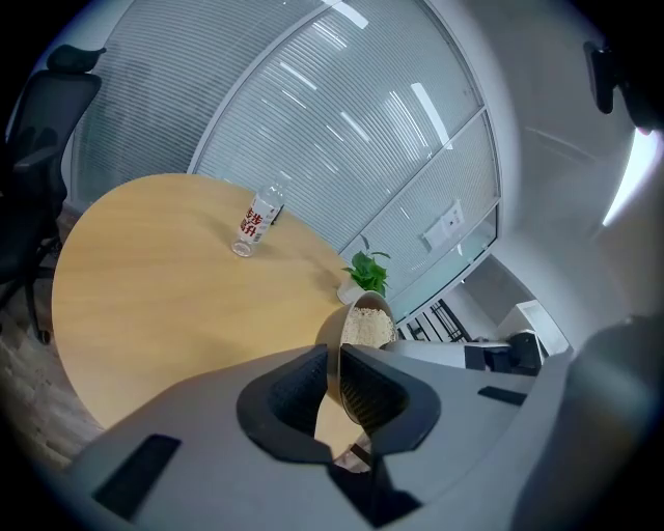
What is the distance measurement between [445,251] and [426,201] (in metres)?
0.689

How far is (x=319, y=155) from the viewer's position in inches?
28.30

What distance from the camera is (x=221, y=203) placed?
0.466 metres

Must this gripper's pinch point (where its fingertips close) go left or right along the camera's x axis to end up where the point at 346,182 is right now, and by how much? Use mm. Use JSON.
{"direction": "right", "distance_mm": 78}

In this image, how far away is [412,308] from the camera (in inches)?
75.36

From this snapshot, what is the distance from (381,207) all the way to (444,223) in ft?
2.245

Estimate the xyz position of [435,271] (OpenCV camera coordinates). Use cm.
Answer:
(116.1, 6.4, 156.4)

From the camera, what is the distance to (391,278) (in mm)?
1483

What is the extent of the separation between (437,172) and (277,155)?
1044 mm

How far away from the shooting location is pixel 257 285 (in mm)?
349

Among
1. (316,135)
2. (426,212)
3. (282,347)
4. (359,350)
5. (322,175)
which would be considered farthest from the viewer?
(426,212)

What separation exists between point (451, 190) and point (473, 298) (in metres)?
3.085

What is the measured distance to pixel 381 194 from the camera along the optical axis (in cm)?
93.7

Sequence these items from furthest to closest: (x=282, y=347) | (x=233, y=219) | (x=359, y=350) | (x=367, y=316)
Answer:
(x=233, y=219) > (x=282, y=347) > (x=367, y=316) > (x=359, y=350)

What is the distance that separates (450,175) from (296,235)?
1201mm

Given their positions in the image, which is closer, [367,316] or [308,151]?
[367,316]

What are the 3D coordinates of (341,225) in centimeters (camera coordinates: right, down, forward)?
(7.1, -26.4, 101.4)

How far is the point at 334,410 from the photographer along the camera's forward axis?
0.243 meters

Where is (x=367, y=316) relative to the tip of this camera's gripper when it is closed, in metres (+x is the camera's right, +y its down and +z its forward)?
(0.029, -0.001, 0.042)

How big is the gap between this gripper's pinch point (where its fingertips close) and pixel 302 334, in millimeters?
259

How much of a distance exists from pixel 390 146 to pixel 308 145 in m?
0.471

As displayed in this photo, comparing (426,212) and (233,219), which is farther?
(426,212)

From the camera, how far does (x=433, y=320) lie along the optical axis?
1.784 metres

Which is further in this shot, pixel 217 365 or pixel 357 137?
pixel 357 137

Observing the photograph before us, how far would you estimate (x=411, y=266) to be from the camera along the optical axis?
1427 millimetres

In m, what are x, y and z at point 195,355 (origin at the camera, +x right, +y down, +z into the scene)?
(-0.199, 0.132, 0.169)

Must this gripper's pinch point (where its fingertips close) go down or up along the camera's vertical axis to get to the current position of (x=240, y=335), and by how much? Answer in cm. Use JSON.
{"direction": "down", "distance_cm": 7.1}
